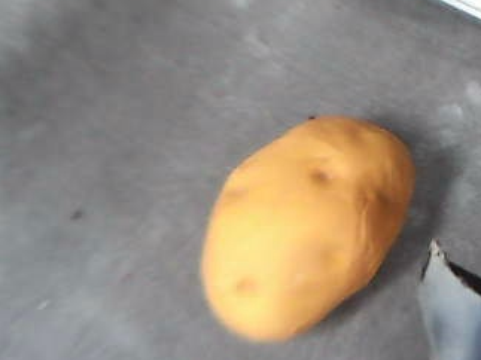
Along the approach direction, how far is the potato at [307, 217] past the fingertips? Roughly is fine.
about 9cm

Is my end effector aligned on the potato at [307, 217] inside 3.6cm? True or false?
false

